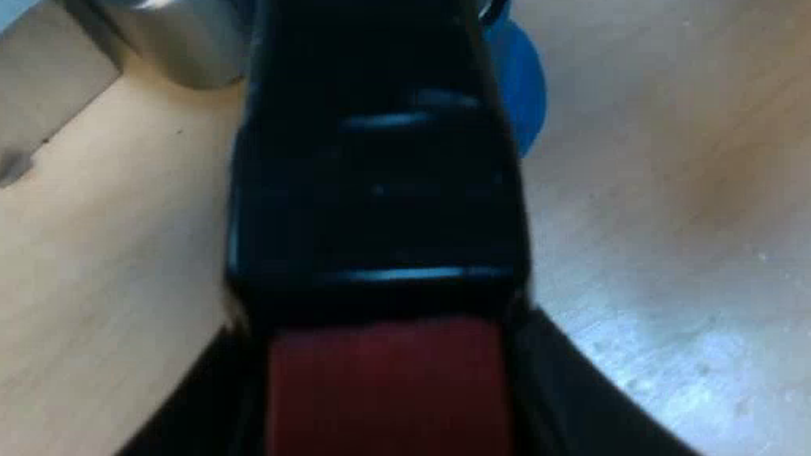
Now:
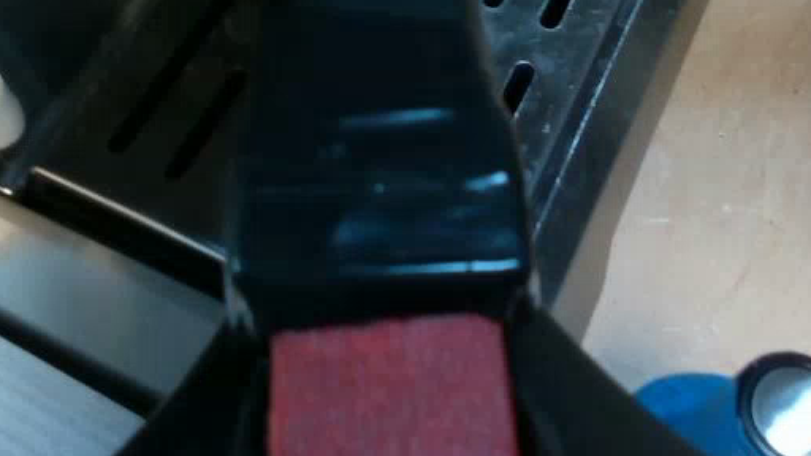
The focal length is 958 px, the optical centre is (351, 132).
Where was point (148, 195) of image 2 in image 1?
out of view
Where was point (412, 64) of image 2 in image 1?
moved
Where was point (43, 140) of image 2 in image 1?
out of view
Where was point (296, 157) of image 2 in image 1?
moved
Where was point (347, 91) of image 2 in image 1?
moved
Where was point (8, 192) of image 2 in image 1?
out of view
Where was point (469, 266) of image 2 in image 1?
moved
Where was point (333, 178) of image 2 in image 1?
moved
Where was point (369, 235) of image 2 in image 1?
moved
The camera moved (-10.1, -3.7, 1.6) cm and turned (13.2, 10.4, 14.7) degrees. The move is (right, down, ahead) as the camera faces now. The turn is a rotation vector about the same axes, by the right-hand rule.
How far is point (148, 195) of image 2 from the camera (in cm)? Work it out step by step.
In image 1: out of view, so can't triangulate
Depth ≈ 22.3 cm
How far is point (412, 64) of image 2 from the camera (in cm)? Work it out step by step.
In image 1: it moved, so can't triangulate
Depth ≈ 9.0 cm
